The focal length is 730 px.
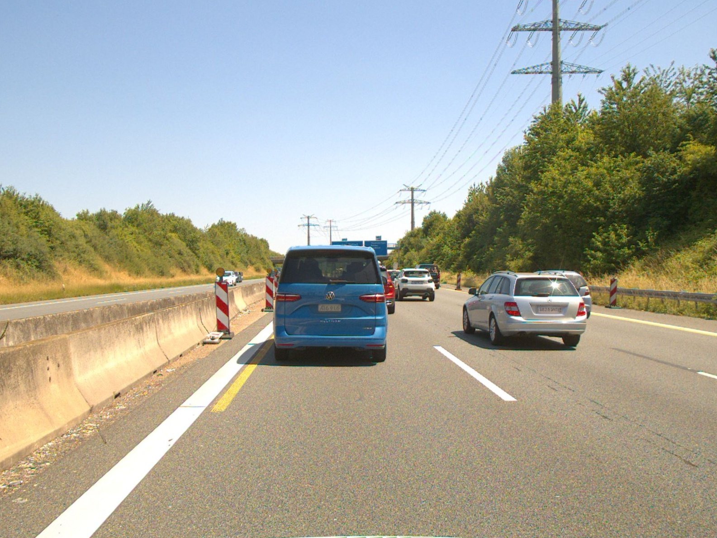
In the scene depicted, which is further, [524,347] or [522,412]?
[524,347]

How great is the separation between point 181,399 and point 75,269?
70846 mm

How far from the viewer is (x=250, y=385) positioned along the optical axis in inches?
372

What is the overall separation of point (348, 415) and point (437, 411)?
38.9 inches

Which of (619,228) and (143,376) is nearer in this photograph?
(143,376)

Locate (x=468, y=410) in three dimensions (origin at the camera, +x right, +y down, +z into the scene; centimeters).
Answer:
(121, 147, 802)

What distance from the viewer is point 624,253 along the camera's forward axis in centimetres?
4160

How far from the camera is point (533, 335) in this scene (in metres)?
14.7

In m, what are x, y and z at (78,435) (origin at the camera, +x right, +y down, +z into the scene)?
(-2.59, 1.46, 6.71)

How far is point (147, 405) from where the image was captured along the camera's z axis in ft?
26.7

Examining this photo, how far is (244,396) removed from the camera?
28.9 ft

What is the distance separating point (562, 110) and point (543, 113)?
361 cm

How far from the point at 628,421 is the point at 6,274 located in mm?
57114

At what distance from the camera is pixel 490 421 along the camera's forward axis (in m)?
7.44

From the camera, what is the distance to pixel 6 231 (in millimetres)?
58188

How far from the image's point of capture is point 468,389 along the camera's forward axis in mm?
9431

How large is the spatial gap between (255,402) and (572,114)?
65.6 m

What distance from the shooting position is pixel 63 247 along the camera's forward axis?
75.3m

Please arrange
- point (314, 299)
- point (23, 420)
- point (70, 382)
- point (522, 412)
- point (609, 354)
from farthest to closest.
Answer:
point (609, 354) → point (314, 299) → point (522, 412) → point (70, 382) → point (23, 420)

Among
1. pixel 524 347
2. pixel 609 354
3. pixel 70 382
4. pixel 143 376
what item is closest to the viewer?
pixel 70 382

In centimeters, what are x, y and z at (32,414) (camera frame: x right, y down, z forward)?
(-277, 118, 617)

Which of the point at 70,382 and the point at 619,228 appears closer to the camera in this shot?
the point at 70,382

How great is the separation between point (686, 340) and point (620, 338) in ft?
4.41
